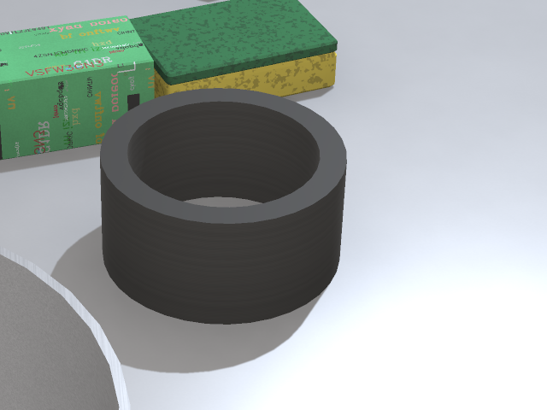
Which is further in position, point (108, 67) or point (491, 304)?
point (108, 67)

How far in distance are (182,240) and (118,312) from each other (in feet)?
0.150

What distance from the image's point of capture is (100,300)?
66.7 cm

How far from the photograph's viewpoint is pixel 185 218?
632 millimetres

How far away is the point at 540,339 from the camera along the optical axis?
0.657 m

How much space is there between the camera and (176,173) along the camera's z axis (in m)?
0.715

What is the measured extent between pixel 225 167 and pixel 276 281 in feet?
0.276

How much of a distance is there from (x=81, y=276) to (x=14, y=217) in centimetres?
5.0

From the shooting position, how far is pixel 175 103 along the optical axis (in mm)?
698

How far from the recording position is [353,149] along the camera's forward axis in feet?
2.504

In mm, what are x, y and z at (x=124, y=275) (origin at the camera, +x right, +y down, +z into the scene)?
(-58, 28, 667)

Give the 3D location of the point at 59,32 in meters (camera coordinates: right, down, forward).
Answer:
(-0.096, -0.077, 0.760)

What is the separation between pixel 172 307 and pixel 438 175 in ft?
0.503

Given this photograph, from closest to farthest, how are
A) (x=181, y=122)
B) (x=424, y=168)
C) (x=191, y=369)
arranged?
1. (x=191, y=369)
2. (x=181, y=122)
3. (x=424, y=168)

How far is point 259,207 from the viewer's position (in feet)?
2.098

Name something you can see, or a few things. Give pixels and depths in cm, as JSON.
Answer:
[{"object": "sponge", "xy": [239, 48], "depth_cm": 78.3}]

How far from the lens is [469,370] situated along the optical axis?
0.641 m

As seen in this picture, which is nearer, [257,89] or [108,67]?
[108,67]
